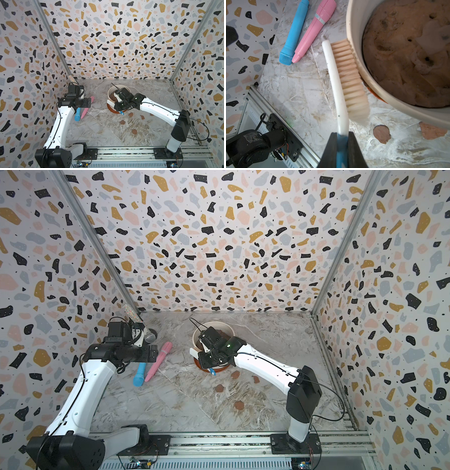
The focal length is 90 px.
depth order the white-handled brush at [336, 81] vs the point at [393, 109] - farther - The point at [393, 109].
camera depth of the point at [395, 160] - 22.5 centimetres.
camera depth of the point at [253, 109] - 48.7 centimetres.
